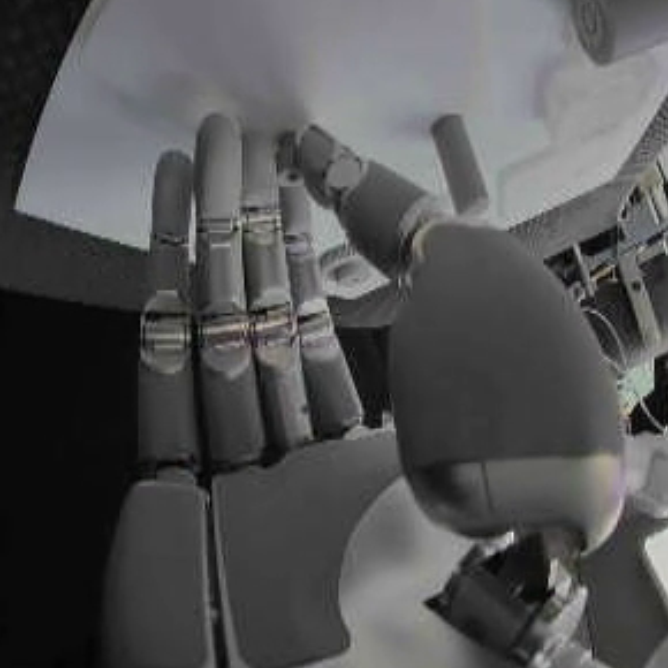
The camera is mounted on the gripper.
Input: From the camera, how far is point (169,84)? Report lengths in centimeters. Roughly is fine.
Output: 8cm
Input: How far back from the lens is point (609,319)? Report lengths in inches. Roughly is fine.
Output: 38in
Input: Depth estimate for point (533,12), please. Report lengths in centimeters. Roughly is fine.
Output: 8cm
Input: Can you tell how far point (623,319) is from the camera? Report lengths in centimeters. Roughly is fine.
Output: 93cm
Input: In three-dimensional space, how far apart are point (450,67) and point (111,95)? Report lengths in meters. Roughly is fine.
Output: 0.13m
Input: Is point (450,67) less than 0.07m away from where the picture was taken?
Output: No
